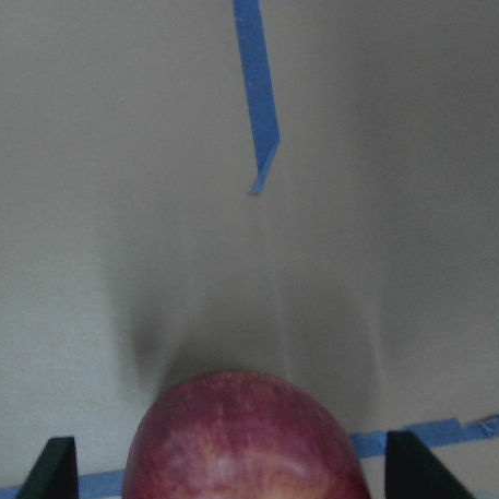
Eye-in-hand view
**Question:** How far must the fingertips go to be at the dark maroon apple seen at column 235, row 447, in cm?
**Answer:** About 3.0 cm.

